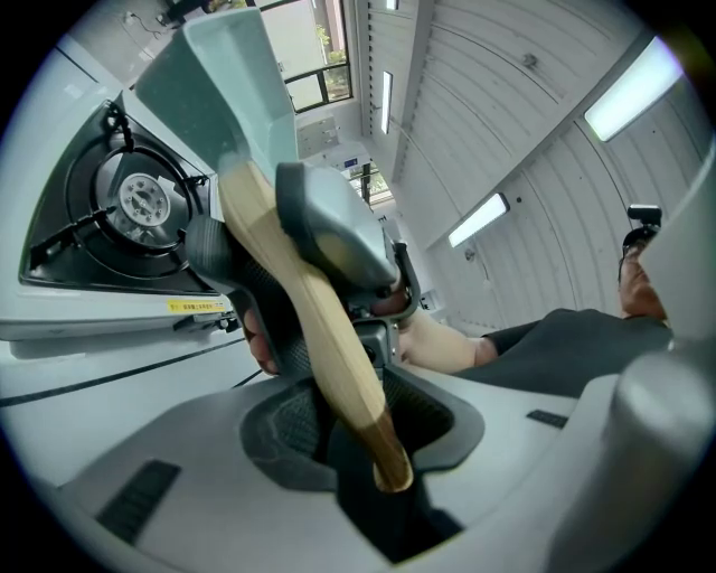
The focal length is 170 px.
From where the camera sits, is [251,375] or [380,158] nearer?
[251,375]

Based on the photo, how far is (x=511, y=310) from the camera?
183.5 cm

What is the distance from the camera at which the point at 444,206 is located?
8.279ft

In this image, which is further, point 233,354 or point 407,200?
point 407,200

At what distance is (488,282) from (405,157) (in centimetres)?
288.3

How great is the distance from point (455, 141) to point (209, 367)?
288.0cm

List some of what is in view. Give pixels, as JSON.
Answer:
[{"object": "wooden handle", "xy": [314, 319]}]

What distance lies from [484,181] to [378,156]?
3061 millimetres

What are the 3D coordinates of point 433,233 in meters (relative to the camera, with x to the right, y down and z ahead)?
(1.532, -1.072, 3.208)

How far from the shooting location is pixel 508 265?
1700mm

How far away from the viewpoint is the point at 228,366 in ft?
0.787

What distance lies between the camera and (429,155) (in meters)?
2.250

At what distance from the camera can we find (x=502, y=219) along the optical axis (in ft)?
5.064

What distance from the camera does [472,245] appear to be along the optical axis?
203.1cm

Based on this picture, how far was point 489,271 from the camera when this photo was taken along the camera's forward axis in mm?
2019

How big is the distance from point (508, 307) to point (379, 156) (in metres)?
4.248

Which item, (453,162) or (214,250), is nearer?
(214,250)

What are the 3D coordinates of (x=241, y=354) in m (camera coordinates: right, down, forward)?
(-0.230, 0.135, 0.279)
